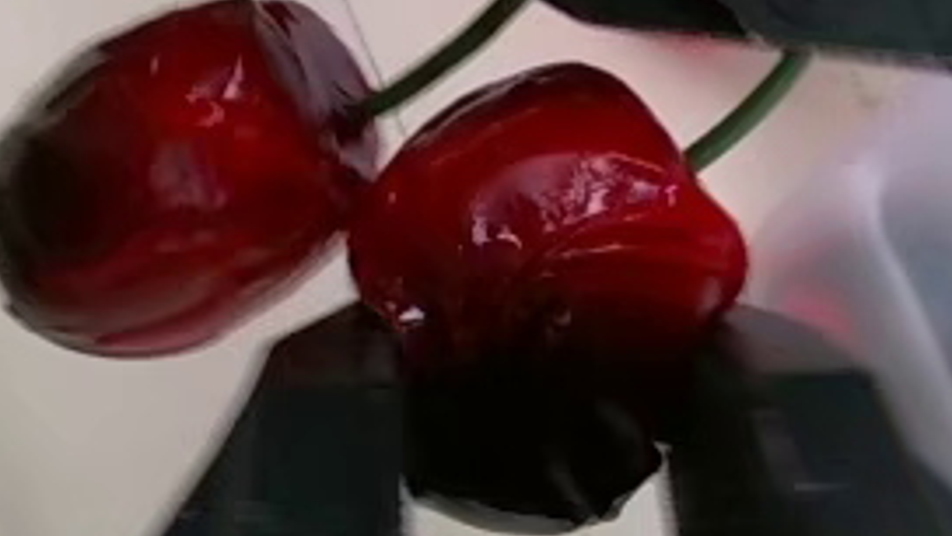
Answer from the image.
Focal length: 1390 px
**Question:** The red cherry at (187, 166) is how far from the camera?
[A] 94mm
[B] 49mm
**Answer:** [A] 94mm

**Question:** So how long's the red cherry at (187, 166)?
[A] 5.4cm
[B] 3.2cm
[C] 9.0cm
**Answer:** [B] 3.2cm

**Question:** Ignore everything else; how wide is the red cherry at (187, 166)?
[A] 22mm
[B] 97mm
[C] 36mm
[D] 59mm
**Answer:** [A] 22mm

